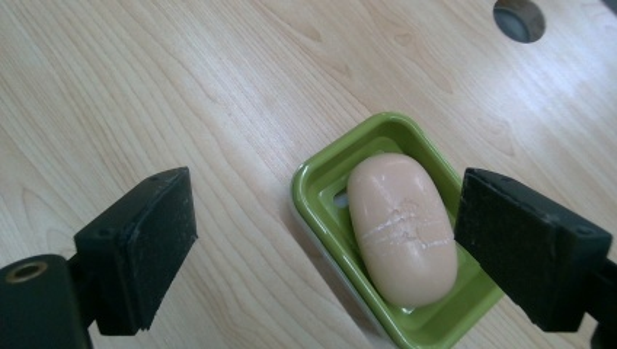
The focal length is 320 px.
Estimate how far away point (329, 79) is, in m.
0.240
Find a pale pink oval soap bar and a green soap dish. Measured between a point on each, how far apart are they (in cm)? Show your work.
Pale pink oval soap bar: at (399, 214), depth ≈ 18.1 cm
Green soap dish: at (431, 326), depth ≈ 18.2 cm
Gap across the image ≈ 6.8 cm
Depth gap = 18.2 - 18.1 = 0.1 cm
Distance = sqrt(gap across the image^2 + depth gap^2) = sqrt(6.8^2 + 0.1^2) = 6.8 cm
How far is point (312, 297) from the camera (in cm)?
19.9
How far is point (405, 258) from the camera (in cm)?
17.6
